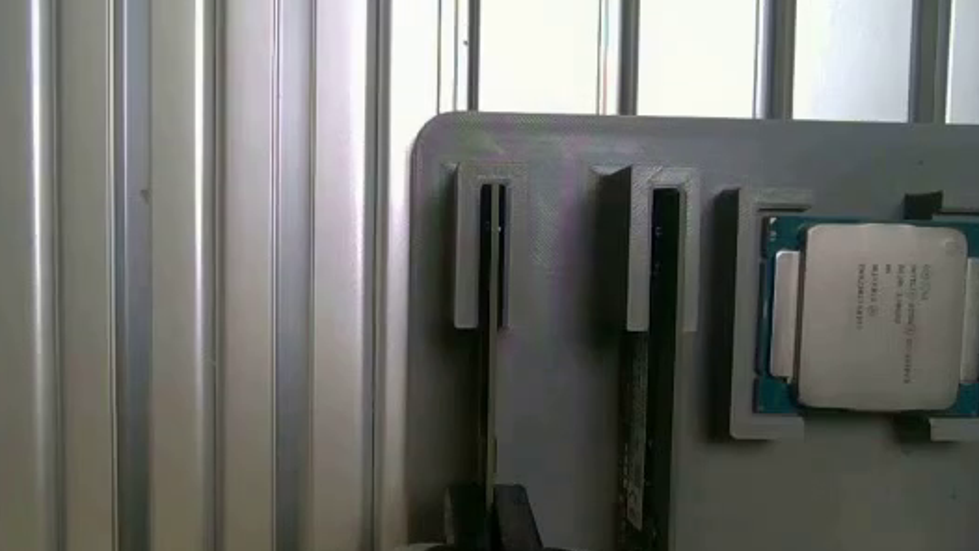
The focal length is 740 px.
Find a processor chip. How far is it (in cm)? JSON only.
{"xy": [881, 283], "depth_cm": 16.0}
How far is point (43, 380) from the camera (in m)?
0.180
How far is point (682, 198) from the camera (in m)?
0.152
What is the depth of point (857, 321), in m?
0.160
